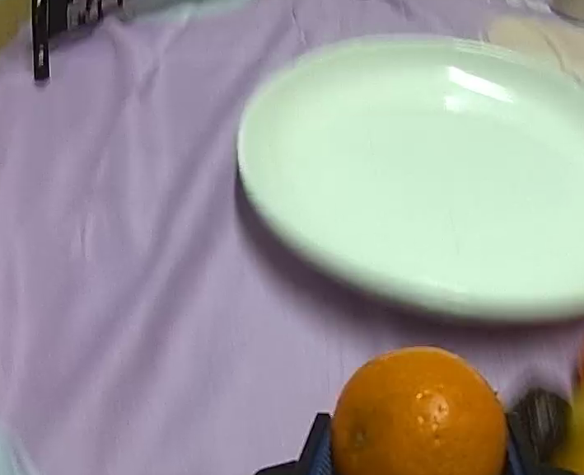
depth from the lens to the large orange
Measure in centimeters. 9.1 centimeters.
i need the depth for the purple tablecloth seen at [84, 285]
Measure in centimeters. 25.0 centimeters.
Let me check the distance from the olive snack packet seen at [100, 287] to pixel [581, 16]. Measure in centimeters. I can't find the olive snack packet in this picture.
